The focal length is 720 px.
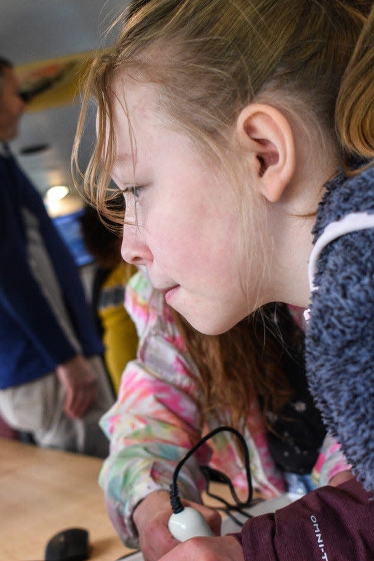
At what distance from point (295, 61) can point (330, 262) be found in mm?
184

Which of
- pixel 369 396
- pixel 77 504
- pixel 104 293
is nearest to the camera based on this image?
pixel 369 396

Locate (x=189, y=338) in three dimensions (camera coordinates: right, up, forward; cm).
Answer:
(0, -7, 86)

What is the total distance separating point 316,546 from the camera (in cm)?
54

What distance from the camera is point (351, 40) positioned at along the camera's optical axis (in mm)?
573

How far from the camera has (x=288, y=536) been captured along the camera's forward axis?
21.5 inches

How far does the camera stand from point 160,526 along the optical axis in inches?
27.3

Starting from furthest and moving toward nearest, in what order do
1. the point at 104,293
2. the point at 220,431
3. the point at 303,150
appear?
the point at 104,293 → the point at 220,431 → the point at 303,150

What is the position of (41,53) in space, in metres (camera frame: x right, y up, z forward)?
(-0.65, 1.00, 3.21)

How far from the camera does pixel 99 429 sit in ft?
6.85

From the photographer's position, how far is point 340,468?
768 millimetres

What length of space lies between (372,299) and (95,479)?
3.10 ft

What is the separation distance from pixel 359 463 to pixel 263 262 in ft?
0.66

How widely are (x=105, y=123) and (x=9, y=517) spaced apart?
2.55 feet

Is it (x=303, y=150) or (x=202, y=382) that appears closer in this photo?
(x=303, y=150)

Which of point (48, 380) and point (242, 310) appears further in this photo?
point (48, 380)

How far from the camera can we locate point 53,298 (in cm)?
211

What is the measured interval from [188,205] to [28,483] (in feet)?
3.09

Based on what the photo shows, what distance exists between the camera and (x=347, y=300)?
16.9 inches

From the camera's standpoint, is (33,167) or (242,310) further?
(33,167)

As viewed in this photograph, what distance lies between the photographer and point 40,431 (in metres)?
2.08

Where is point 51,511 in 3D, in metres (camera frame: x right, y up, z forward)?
(-0.21, -0.37, 1.14)

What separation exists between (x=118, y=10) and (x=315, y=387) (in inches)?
19.9
